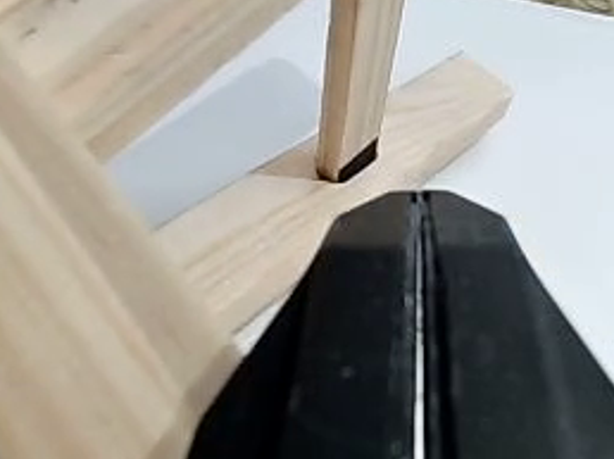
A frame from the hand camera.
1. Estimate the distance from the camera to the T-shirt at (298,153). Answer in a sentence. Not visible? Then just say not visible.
not visible
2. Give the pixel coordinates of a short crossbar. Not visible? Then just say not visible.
(365,55)
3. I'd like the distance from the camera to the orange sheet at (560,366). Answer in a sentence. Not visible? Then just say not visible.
not visible
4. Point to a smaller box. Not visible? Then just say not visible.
not visible
